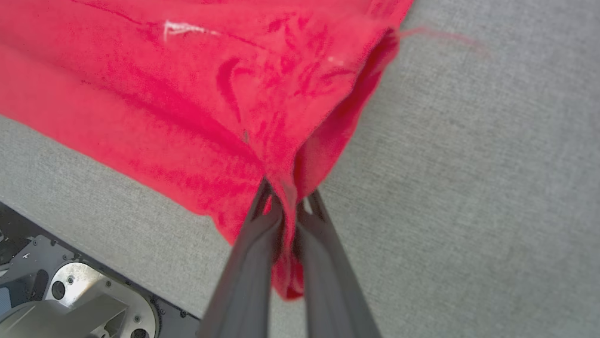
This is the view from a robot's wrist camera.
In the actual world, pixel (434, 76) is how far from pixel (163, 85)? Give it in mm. 144 mm
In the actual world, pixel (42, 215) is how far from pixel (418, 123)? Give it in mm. 251 mm
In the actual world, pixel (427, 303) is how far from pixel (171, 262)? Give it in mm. 150 mm
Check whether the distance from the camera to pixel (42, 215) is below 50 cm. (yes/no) yes
